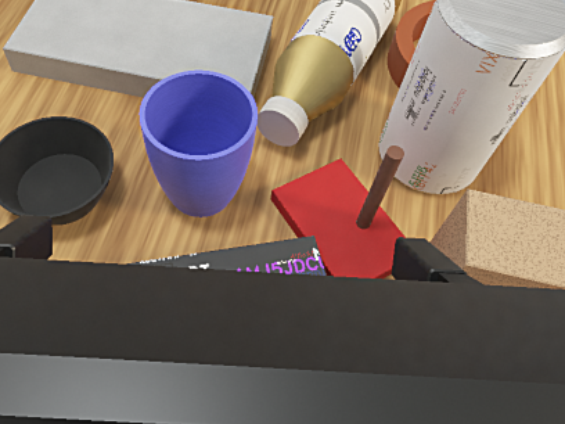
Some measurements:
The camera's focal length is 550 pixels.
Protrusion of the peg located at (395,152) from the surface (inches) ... 3
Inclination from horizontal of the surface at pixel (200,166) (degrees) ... 90
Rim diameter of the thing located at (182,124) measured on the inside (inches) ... 2
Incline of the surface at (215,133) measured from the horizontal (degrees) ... 80
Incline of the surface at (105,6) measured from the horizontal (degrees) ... 0
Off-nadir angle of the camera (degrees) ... 32
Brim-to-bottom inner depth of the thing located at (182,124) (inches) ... 3
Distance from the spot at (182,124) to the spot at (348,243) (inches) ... 5
